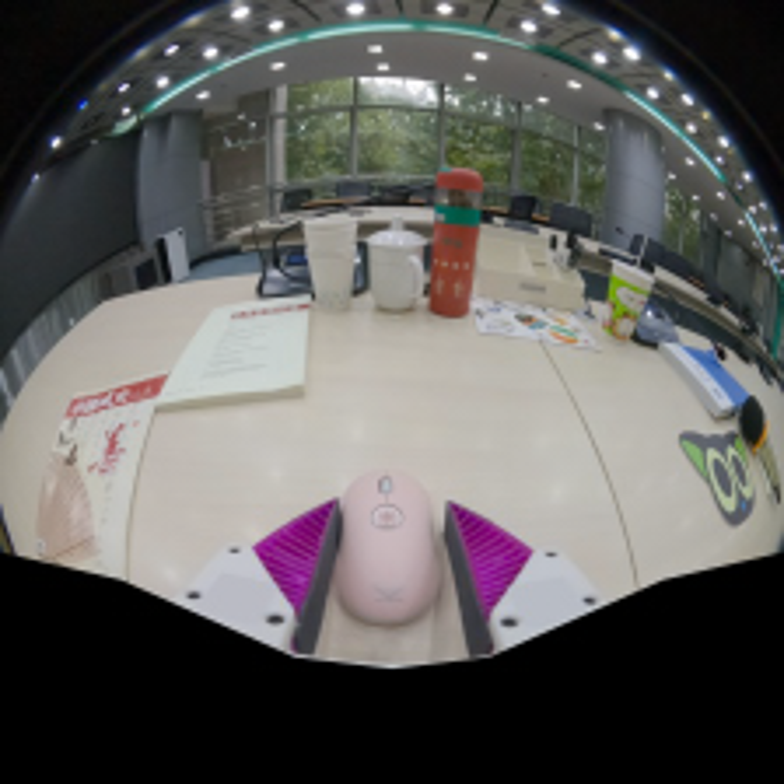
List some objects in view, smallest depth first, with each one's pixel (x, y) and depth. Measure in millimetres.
1. red bottle: [456, 194], 336 mm
2. white paper notepad: [243, 351], 342 mm
3. green and white cup: [628, 292], 359 mm
4. white paper cup: [330, 243], 378 mm
5. white ceramic mug: [393, 257], 383 mm
6. colorful sticker sheet: [537, 323], 443 mm
7. beige box: [509, 264], 507 mm

